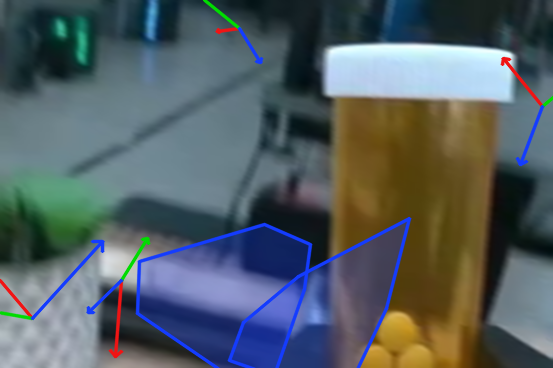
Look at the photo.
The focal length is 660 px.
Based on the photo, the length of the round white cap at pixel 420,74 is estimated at 0.025 m.
